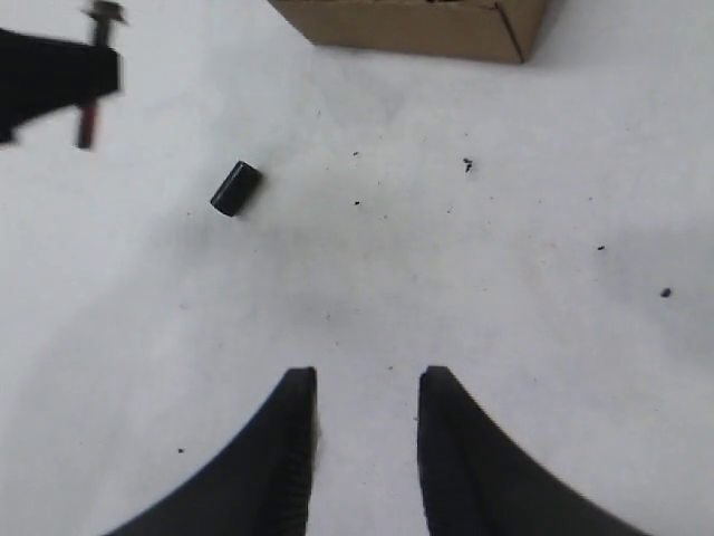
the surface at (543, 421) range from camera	25.1 cm.
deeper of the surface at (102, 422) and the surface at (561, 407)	The surface at (102, 422).
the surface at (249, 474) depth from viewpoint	7.2 cm.
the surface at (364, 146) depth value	33.2 cm.
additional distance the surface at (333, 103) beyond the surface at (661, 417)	11.9 cm.
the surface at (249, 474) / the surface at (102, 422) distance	35.5 cm.
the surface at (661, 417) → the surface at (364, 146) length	20.7 cm.
